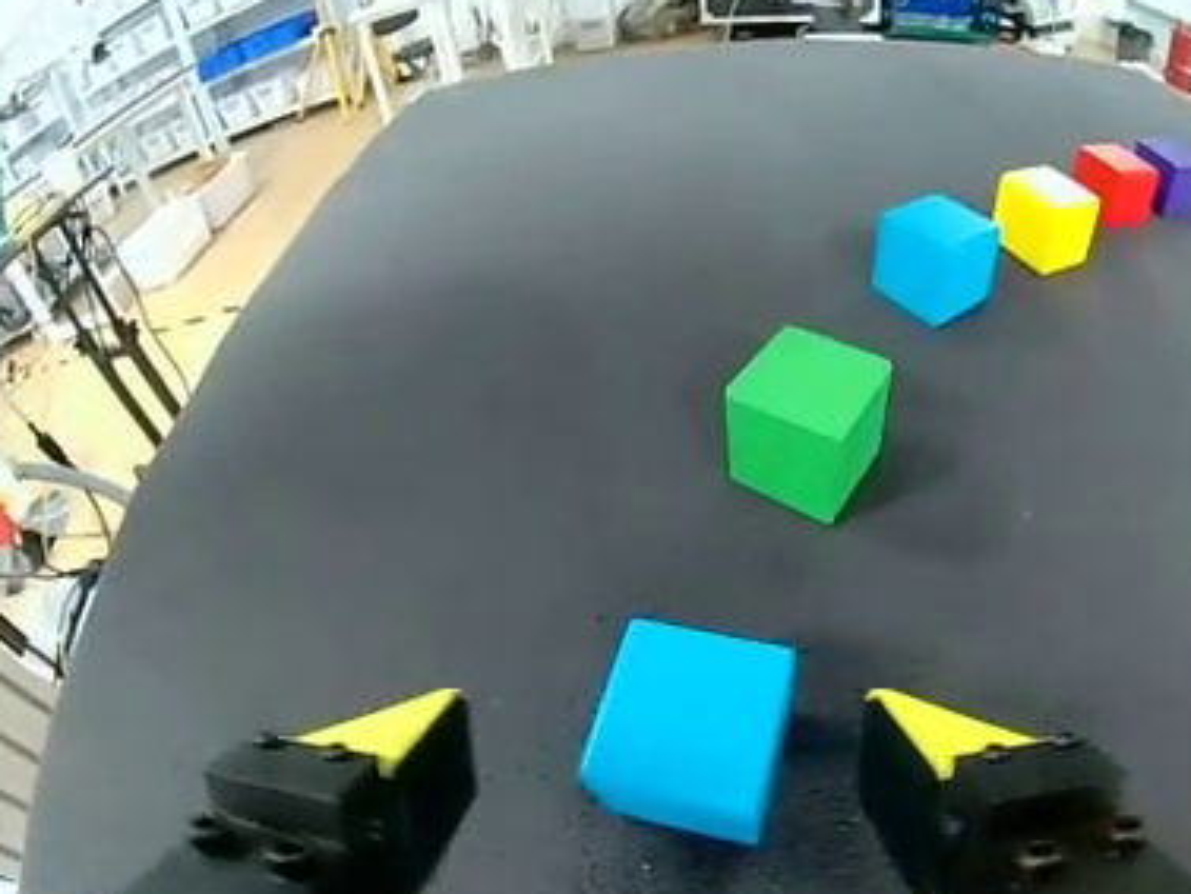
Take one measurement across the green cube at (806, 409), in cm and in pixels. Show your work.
True span: about 4.0 cm
Endpoints: (774, 496), (832, 340)
Span in pixels = sqrt((832 - 774)^2 + (496 - 340)^2) = 166 px
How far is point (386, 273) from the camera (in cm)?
25.8
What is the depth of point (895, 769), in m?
0.086
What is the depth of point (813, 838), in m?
0.111
